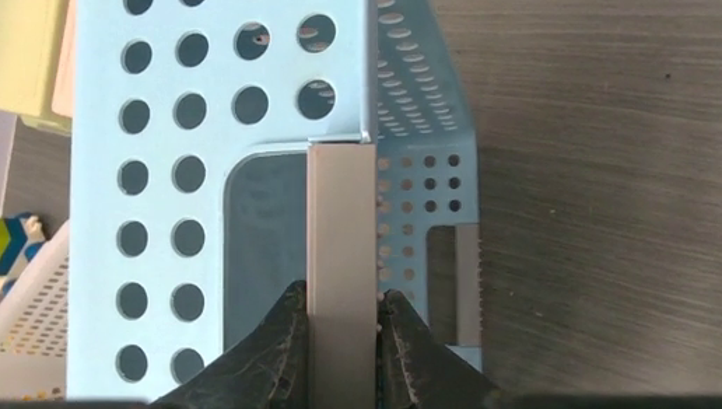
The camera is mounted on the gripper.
The camera is separated from the surface at (105, 289) by 5.8 in.
Seen from the camera, the surface at (62, 0) lies at a depth of 21.9 in.
The surface at (316, 165) has a depth from the camera of 4.8 in.
From the surface at (105, 289) to the surface at (328, 157) it is 2.7 in.
Relative to the camera, the surface at (328, 157) sits at a depth of 4.8 in.
The z-distance from the camera to the surface at (60, 168) is 27.0 in.
Taking depth into account, the surface at (633, 122) and the surface at (466, 185) are 4.1 in apart.
